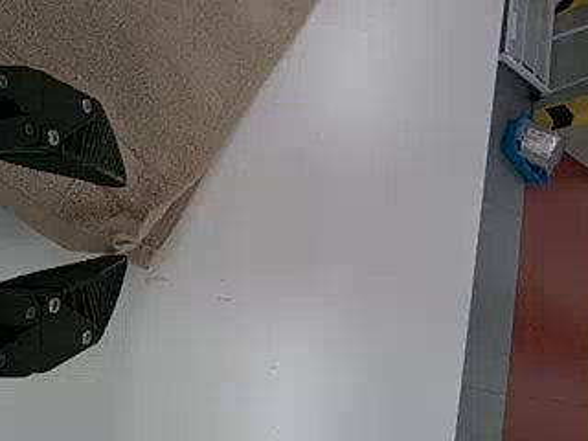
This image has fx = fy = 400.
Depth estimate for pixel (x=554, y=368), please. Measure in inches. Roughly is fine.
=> 82 inches, roughly.
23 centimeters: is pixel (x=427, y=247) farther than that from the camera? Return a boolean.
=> True
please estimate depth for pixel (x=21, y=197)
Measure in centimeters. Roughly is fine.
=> Roughly 20 centimeters.
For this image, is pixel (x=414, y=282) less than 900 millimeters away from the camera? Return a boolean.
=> True
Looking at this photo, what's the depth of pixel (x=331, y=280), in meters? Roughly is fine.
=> It's roughly 0.32 meters from the lens.
